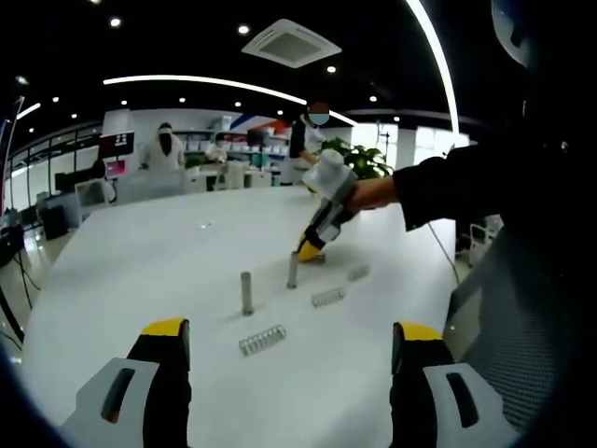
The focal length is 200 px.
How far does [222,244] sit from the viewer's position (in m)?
0.424

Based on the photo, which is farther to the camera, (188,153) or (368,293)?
(188,153)

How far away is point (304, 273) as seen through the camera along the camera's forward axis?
339 millimetres

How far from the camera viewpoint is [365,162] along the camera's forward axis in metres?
0.824

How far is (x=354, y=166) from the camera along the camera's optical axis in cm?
83.8

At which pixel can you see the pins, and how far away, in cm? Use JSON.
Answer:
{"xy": [247, 292], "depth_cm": 21.9}

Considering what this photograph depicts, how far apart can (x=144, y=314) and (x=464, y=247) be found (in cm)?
363.2

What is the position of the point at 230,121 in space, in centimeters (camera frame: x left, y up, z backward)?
(165.3, 279.2, -430.8)

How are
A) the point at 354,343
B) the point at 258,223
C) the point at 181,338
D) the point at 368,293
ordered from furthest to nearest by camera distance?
the point at 258,223, the point at 368,293, the point at 354,343, the point at 181,338

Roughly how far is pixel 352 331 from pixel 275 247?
0.850 feet

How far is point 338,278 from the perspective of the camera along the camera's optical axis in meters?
0.327

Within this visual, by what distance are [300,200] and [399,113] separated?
4528 mm

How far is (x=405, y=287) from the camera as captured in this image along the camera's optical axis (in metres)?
0.299

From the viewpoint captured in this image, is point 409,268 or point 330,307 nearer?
point 330,307

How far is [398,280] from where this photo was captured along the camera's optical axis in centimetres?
32.3

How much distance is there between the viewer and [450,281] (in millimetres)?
309

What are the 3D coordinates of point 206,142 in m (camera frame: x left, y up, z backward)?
(2.172, 2.166, -4.134)

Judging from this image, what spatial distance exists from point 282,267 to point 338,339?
7.06 inches
